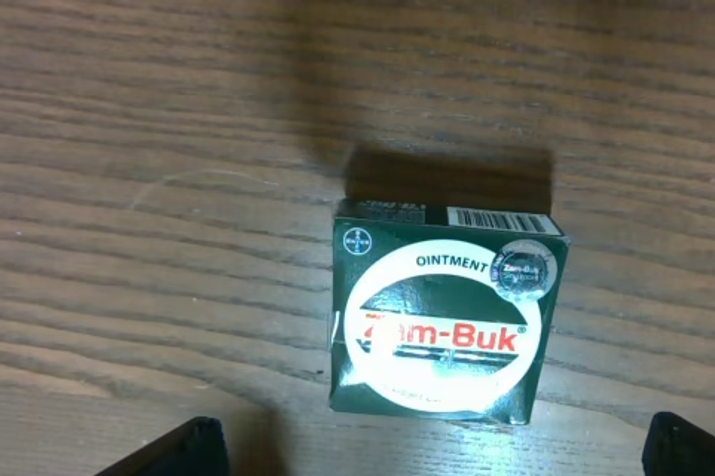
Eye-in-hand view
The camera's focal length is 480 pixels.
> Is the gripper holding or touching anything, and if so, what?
Nothing, it's empty.
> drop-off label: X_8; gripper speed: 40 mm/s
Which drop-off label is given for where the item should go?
The drop-off label is X_8.
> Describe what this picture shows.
A small green Zam-Buk ointment box with a white ring on its front lies on a brown wood-grain surface, with dark gripper tips at the bottom corners.
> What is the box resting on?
The box is on a brown wood-grain surface.
